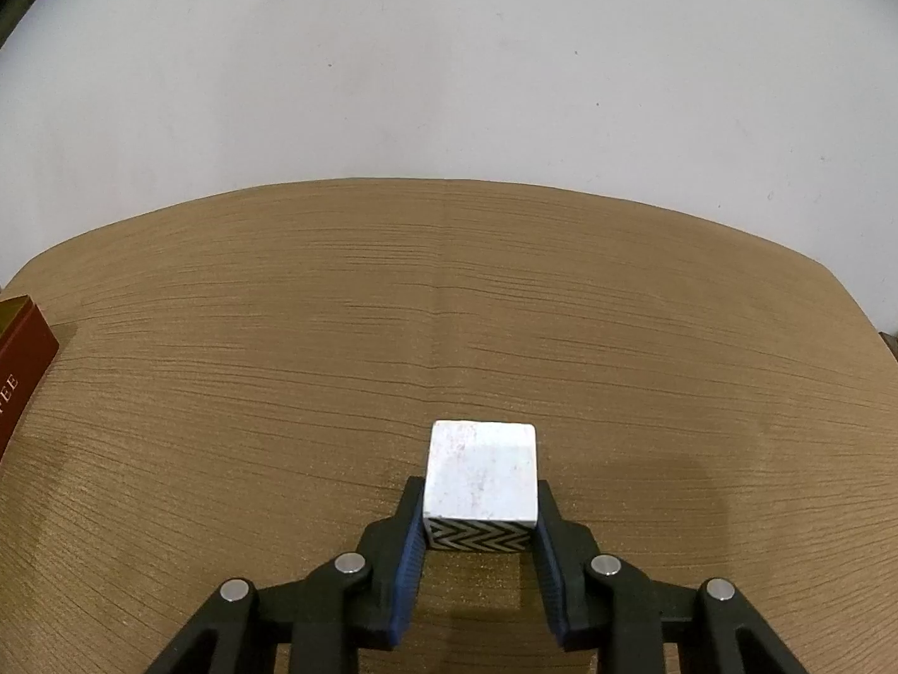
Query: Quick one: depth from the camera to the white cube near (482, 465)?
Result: around 106 mm
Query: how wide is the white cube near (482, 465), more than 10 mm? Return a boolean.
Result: true
